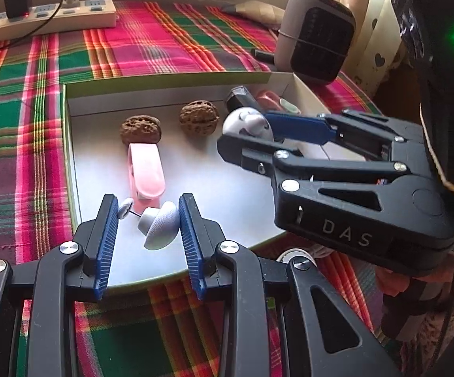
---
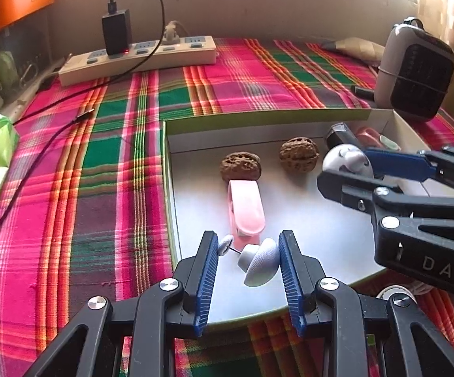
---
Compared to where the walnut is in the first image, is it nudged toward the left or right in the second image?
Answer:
right
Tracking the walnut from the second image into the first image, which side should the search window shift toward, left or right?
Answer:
left
